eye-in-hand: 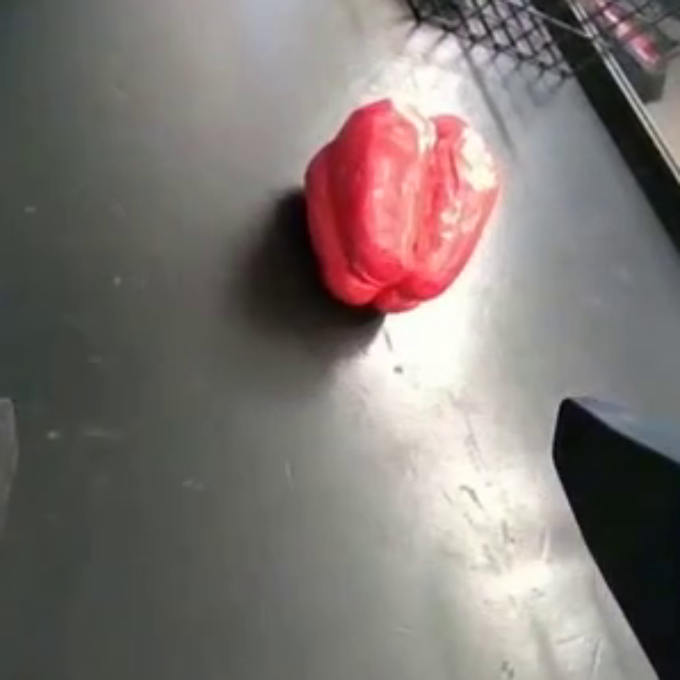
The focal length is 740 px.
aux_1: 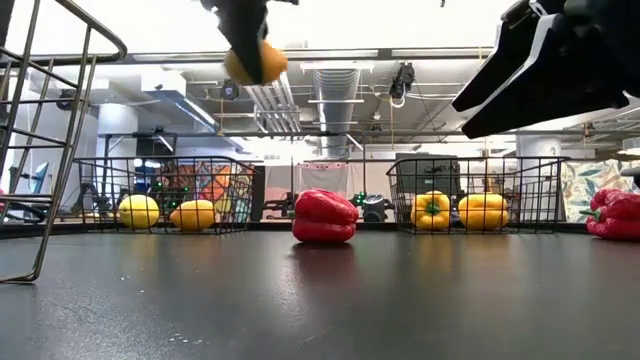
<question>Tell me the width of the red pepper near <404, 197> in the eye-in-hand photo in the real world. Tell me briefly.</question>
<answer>The red pepper near <404, 197> in the eye-in-hand photo: about 71 mm.</answer>
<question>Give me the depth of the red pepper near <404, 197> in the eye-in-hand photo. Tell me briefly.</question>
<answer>It's roughly 267 mm from the lens.</answer>
